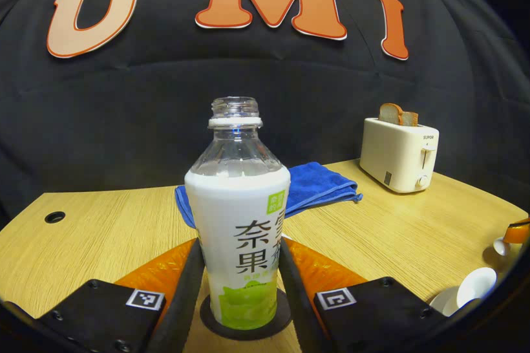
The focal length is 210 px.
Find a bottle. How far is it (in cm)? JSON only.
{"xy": [239, 226], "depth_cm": 9.1}
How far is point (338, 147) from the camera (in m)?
0.54
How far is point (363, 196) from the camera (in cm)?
36.7
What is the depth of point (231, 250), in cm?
9.5
